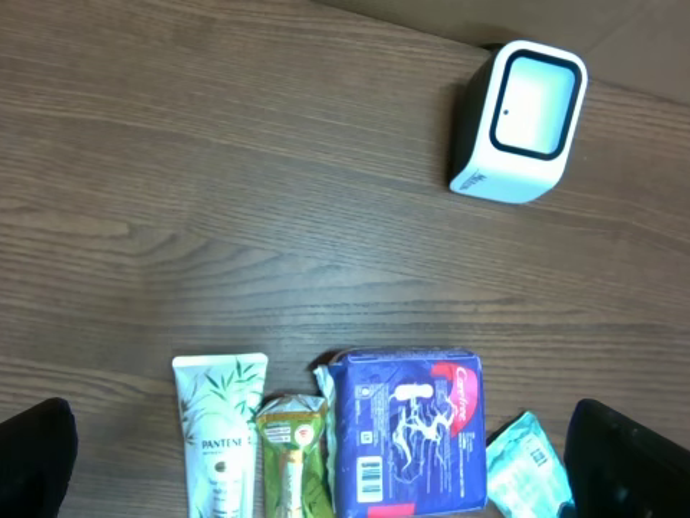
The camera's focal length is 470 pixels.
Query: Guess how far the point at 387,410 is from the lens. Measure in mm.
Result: Close to 363 mm.
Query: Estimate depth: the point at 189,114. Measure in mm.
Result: It's 414 mm away.
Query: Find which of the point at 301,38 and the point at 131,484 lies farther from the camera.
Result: Probably the point at 301,38.
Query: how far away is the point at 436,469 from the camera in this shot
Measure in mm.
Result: 367 mm, roughly.
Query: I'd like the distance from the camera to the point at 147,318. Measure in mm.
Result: Maybe 380 mm.
